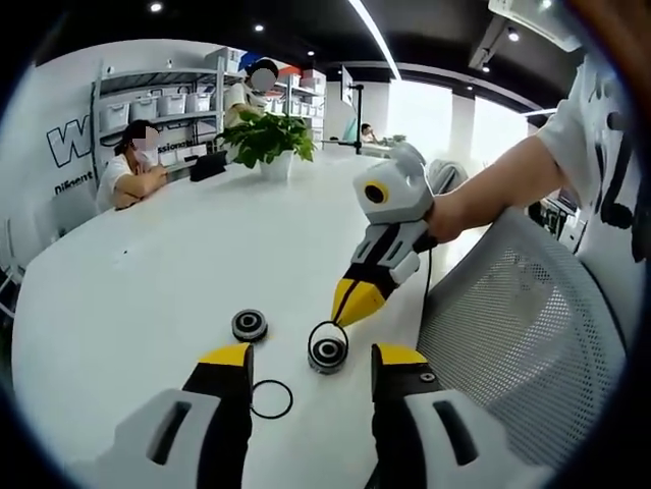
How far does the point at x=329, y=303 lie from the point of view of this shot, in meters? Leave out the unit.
0.286

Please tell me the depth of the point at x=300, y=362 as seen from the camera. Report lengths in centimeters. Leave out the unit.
20.5

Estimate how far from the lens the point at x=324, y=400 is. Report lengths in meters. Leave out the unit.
0.167

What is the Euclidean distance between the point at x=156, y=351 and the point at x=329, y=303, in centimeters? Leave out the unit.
24.3

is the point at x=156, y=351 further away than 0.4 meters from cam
no

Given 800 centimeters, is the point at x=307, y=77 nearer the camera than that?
yes

